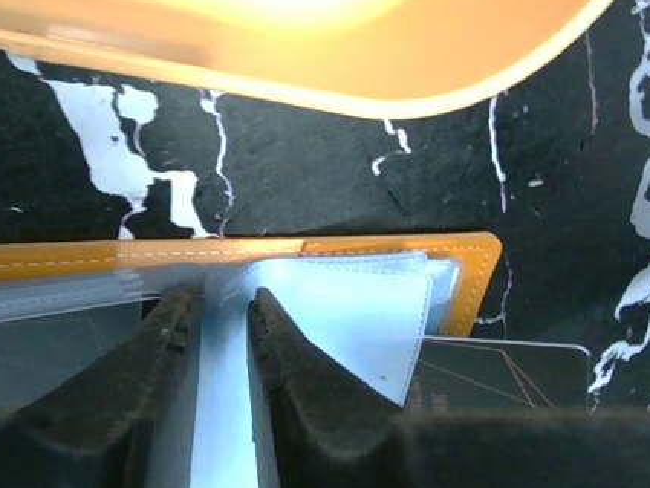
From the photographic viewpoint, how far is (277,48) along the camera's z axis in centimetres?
10.0

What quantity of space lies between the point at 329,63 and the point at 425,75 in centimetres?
1.4

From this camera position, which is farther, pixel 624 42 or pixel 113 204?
pixel 624 42

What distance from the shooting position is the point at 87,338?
0.14 metres

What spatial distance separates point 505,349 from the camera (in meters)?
0.19

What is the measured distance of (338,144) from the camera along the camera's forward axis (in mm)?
146

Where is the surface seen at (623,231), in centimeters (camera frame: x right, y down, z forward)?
(8.6, -0.4, 20.7)

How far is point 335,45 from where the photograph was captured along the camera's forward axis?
0.354ft

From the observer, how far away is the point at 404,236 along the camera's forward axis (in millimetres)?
167

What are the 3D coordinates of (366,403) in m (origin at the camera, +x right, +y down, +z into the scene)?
(0.005, 0.019, 0.083)

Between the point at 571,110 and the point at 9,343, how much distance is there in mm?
143

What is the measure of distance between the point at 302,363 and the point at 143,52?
4.8 cm

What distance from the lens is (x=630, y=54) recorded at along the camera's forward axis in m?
0.17

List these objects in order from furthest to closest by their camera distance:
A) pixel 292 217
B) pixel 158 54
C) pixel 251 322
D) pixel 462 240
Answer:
pixel 462 240
pixel 292 217
pixel 251 322
pixel 158 54

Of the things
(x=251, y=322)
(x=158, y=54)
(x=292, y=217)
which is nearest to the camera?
(x=158, y=54)

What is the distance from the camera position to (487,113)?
0.524ft

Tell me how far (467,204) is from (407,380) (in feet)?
0.16

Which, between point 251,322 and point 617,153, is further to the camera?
point 617,153

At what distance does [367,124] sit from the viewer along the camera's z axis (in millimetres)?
146

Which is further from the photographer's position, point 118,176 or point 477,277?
point 477,277

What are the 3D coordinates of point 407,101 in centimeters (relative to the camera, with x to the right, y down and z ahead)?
(1.1, -1.9, 9.2)

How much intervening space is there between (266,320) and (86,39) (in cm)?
5.9

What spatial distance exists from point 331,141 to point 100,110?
50 mm
